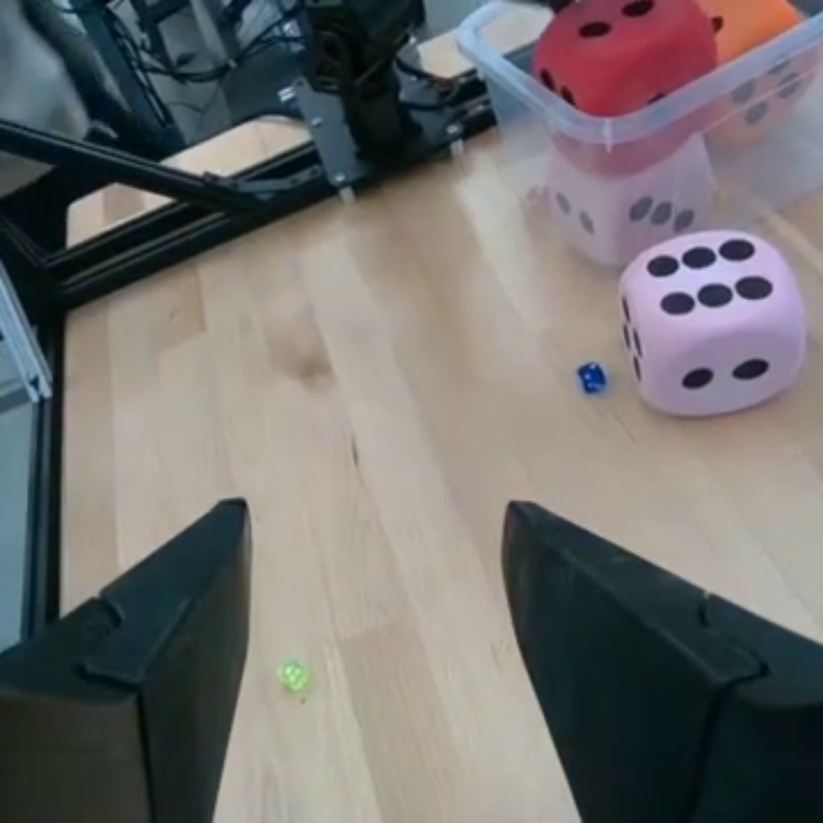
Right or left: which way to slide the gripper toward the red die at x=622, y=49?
right

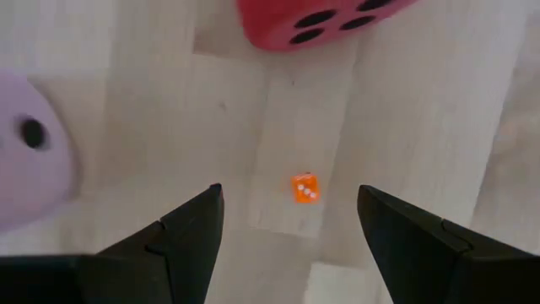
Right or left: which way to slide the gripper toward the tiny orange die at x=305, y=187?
right

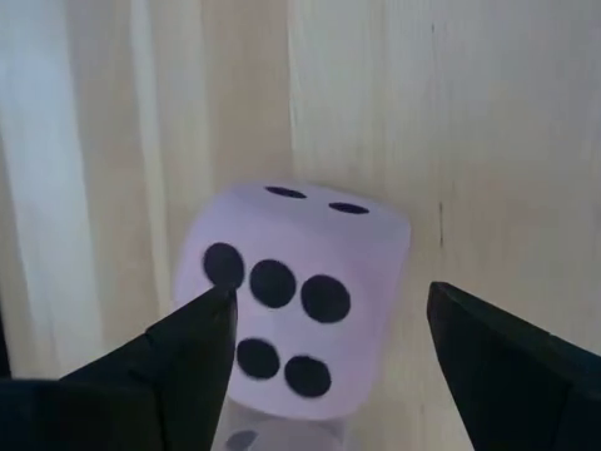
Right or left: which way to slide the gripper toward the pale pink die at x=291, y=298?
left

